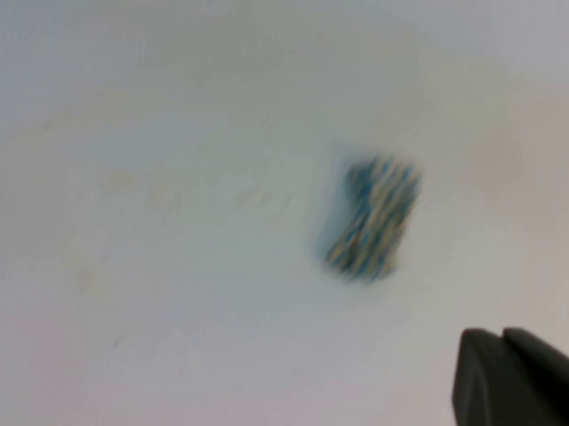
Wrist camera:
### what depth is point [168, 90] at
52.9 centimetres

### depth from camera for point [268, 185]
52.9 centimetres

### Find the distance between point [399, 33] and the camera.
57.1 centimetres

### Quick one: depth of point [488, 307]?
52.0 centimetres

